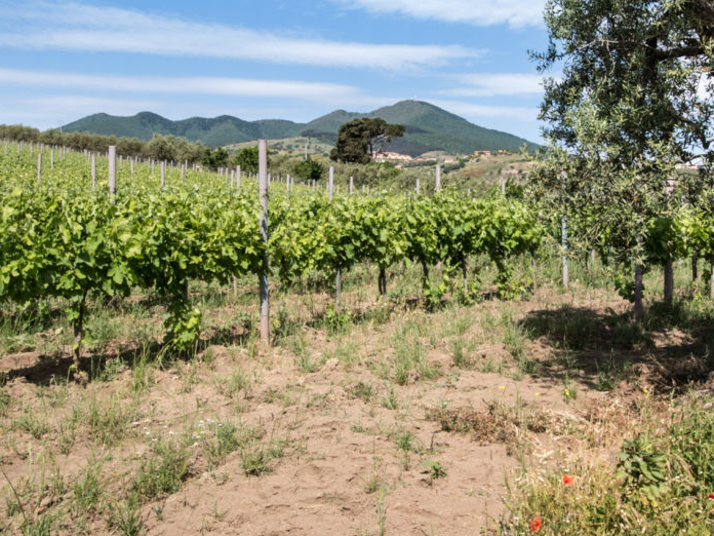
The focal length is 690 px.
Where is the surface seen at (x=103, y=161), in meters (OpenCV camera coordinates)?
(-14.48, -6.24, 40.78)

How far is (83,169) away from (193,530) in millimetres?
32734

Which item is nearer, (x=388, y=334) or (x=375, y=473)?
(x=375, y=473)

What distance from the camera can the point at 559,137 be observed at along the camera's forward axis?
7.48 metres

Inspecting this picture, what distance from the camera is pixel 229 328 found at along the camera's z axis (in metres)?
9.90

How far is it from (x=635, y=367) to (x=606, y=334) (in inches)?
74.9

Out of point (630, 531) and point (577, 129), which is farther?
point (577, 129)

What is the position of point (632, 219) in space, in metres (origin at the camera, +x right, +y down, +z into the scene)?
(2.72, -0.49, 6.63)

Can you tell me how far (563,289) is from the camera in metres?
14.1

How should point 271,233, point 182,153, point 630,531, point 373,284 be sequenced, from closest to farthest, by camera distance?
point 630,531 → point 271,233 → point 373,284 → point 182,153

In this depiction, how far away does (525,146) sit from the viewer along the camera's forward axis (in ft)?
26.3

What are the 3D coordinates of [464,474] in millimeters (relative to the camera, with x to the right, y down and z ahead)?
(826, 1538, 5327)

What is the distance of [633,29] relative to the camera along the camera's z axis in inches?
269

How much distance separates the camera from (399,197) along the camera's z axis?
1340 centimetres

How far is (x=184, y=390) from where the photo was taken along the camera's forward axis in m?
7.30

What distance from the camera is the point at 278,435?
20.0 ft

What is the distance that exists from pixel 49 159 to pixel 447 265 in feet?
97.3

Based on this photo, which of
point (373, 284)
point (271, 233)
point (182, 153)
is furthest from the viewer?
point (182, 153)

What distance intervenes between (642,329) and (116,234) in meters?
7.32

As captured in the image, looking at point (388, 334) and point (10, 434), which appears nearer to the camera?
point (10, 434)

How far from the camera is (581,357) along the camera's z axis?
8820 millimetres

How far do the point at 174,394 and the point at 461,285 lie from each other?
6.44 meters

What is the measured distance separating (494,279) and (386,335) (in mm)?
5529
